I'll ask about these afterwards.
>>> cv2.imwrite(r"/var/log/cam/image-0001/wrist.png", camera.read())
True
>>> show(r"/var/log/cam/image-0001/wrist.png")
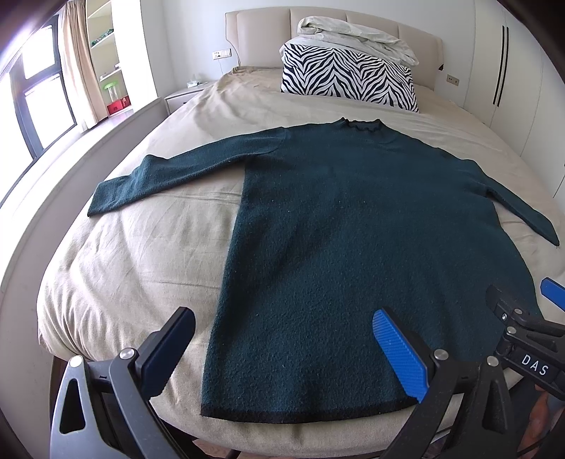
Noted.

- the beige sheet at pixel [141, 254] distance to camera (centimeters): 23.8
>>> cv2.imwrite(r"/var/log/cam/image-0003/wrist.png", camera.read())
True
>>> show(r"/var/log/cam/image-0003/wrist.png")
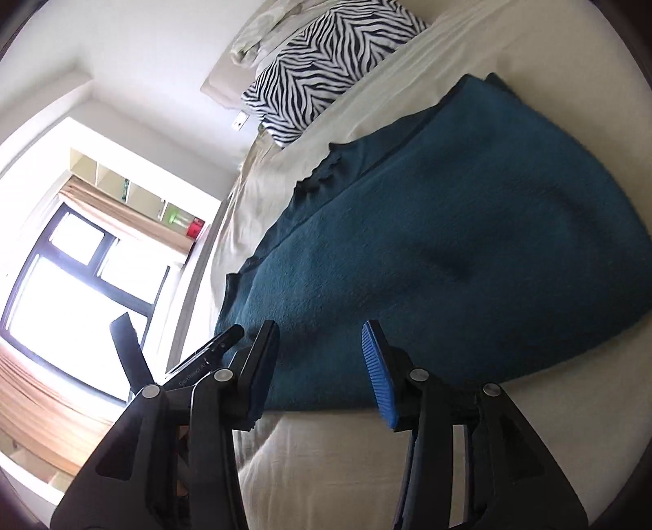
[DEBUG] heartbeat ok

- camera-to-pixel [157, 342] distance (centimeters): 168.4
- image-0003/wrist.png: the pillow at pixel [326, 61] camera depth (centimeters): 51.6
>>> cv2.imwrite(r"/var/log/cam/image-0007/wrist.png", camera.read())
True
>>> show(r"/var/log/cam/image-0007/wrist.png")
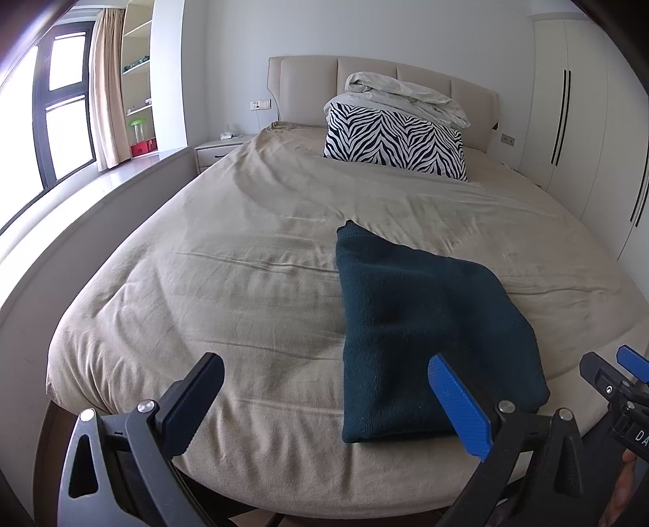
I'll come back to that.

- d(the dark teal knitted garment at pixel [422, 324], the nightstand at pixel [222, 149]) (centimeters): 182.4
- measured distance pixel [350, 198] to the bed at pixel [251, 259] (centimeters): 31.2
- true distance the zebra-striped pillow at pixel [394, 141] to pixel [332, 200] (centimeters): 52.2
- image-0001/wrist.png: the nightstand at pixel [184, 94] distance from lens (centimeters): 129.0
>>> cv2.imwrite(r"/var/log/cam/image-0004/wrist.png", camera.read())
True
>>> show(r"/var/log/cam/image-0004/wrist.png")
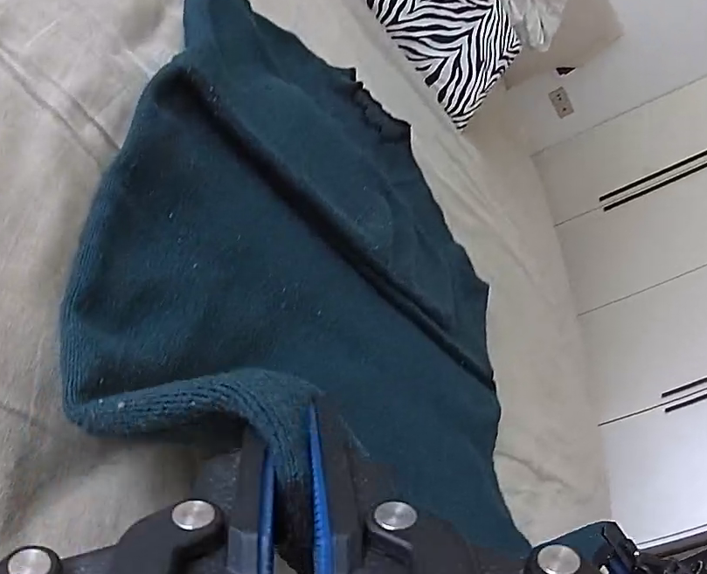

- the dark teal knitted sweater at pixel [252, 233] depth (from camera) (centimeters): 30.2
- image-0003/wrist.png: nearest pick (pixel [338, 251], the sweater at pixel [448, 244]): sweater at pixel [448, 244]
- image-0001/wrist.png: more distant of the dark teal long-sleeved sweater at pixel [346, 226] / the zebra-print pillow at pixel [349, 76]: zebra-print pillow
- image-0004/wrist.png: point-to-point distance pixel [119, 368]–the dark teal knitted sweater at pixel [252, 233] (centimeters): 13.0
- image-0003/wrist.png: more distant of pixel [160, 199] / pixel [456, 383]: pixel [160, 199]
